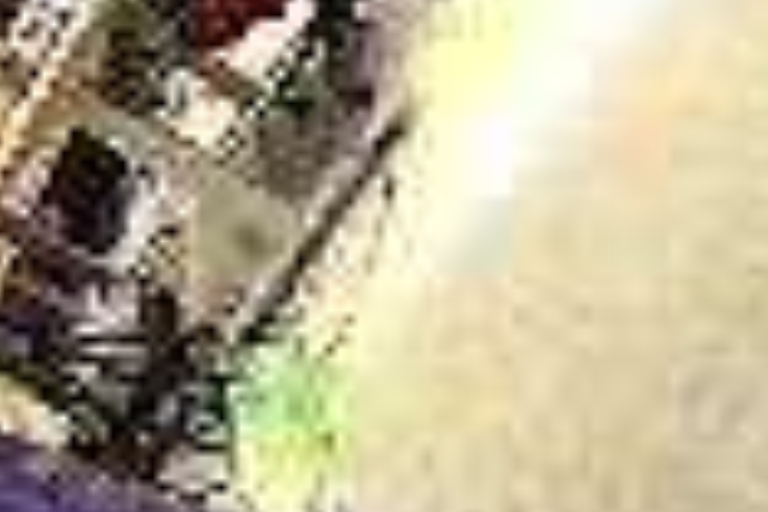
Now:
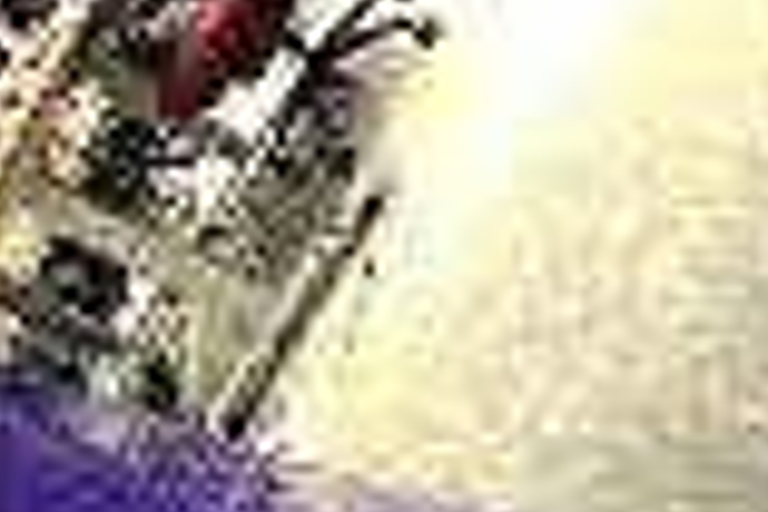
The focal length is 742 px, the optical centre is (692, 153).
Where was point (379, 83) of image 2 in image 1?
[393, 22]
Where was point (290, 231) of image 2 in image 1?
[304, 156]
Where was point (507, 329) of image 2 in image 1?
out of view
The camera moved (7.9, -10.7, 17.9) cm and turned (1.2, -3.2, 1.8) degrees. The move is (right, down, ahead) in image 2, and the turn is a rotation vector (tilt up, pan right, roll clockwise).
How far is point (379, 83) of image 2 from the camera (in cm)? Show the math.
In image 1: (393, 22)
Lens distortion: too large to triangulate
Depth by eye ~ 195.2 cm
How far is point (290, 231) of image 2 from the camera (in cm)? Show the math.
In image 1: (304, 156)
Lens distortion: too large to triangulate
Depth by eye ~ 173.0 cm
